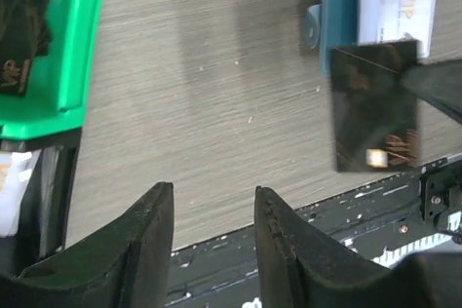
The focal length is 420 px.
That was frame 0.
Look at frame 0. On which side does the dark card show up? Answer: right
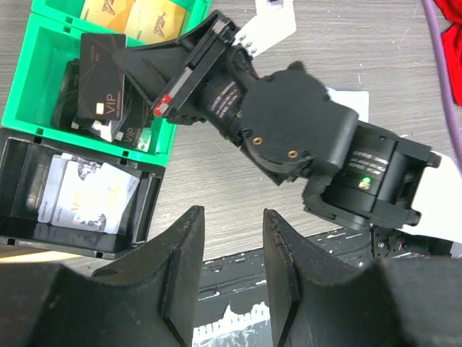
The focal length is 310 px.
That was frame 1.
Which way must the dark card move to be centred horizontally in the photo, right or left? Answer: right
